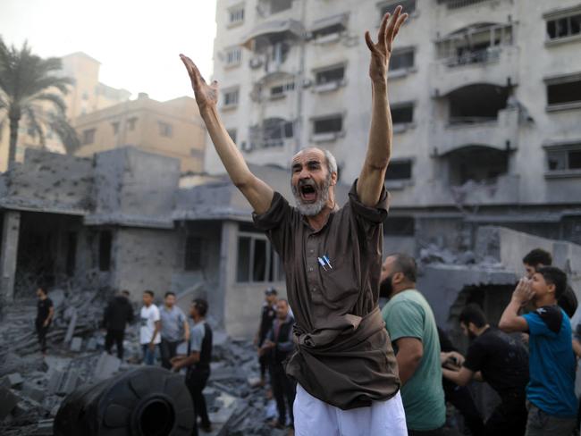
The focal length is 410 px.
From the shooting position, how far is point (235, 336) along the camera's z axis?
42.4ft

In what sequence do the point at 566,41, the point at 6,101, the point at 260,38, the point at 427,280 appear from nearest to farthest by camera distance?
the point at 6,101, the point at 427,280, the point at 566,41, the point at 260,38

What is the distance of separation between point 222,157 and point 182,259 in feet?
44.6

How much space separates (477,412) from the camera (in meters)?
4.38

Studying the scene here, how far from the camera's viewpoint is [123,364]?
27.5ft

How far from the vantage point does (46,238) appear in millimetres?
7418

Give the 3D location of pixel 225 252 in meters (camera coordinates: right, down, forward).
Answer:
(-2.05, 1.09, 13.00)

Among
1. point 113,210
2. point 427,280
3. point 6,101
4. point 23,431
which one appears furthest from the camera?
point 113,210

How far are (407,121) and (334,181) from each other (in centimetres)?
2109

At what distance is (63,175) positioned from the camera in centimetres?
1293

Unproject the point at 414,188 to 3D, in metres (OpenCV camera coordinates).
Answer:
(5.94, -1.39, 19.69)

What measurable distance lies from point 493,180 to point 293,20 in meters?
14.1

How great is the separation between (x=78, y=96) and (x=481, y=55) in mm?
19312

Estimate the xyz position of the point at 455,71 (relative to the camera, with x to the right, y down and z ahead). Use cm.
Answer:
(750, -665, 1866)

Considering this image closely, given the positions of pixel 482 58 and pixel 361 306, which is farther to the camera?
pixel 482 58

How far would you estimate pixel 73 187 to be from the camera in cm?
1350

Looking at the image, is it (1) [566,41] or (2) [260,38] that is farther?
(2) [260,38]

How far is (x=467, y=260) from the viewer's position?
884cm

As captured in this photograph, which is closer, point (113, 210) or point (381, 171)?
point (381, 171)

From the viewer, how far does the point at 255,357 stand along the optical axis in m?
10.8

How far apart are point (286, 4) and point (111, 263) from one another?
20.3m

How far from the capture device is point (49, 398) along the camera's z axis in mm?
4617

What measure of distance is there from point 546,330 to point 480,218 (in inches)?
626
